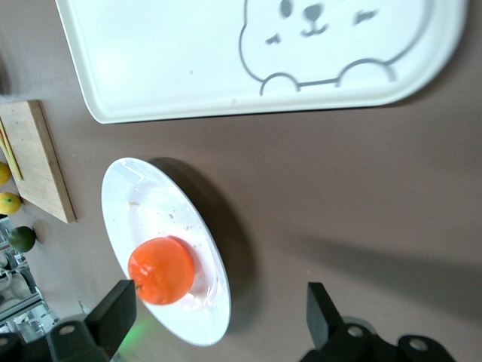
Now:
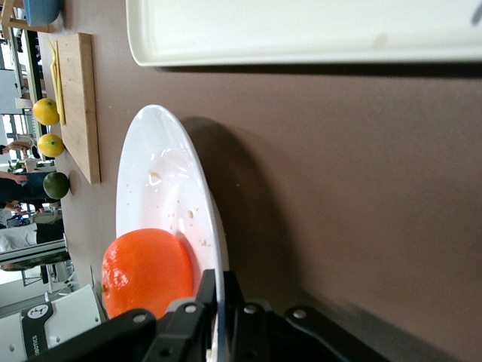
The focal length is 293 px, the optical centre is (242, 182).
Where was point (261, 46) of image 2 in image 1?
[183, 106]
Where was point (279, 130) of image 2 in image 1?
[204, 149]
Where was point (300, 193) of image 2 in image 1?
[224, 180]
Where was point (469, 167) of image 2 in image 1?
[281, 149]
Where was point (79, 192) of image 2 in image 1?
[50, 238]
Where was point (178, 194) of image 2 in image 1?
[153, 204]
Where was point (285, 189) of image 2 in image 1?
[216, 180]
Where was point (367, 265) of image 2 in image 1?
[262, 206]
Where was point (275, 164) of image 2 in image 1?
[207, 168]
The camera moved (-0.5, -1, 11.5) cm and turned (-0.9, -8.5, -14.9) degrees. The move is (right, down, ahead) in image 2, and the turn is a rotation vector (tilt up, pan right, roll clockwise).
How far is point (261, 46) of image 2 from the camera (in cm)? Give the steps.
In image 1: (183, 106)
Lens distortion: small
With the camera's turn undone = (183, 106) rotated by (0.9, 8.5, 14.9) degrees = (248, 95)
Disparity in y = 95 - 46 = 49 px
Pixels from centre = 95 - 182 = -87 px
Depth = (focal length * move down - pixels from centre * move ahead) / disparity = (293 * (-1) - (-87) * 11.5) / 49 = (-293 - (-1000.5)) / 49 = 707.5 / 49 = 14.4 cm
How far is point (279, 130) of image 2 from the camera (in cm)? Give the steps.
In image 1: (204, 149)
Lens distortion: small
With the camera's turn undone = (204, 149) rotated by (0.9, 8.5, 14.9) degrees = (257, 142)
Disparity in x = 257 - 279 = -22 px
Pixels from centre = 257 - 242 = 15 px
Depth = (focal length * move right - pixels from centre * move ahead) / disparity = (293 * (-0.5) - 15 * 11.5) / (-22) = (-146.5 - 172.5) / (-22) = -319 / (-22) = 14.5 cm
